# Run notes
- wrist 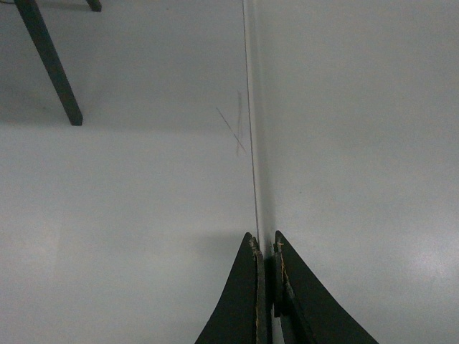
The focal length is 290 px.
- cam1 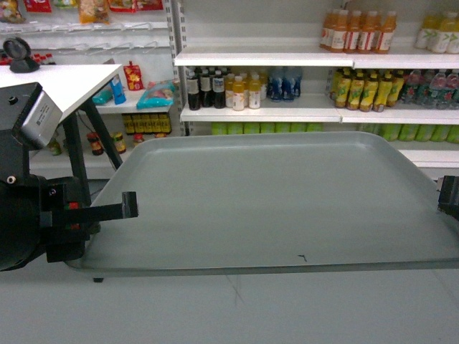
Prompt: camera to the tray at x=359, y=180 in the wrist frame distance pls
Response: 12.0 centimetres.

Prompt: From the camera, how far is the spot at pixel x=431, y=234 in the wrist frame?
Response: 11.2 centimetres.

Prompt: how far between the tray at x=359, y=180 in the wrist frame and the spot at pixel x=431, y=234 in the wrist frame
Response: 3.3 centimetres.

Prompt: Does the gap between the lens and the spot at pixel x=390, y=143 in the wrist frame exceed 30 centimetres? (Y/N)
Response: N.

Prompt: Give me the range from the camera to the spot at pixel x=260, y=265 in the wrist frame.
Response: 8.2 centimetres.

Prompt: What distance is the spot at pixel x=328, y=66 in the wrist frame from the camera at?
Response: 14.1 centimetres.

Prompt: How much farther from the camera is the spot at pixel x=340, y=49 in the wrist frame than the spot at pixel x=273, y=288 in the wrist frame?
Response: 5.6 centimetres.

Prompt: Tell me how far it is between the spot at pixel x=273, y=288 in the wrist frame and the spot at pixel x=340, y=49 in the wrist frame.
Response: 12.0 centimetres.

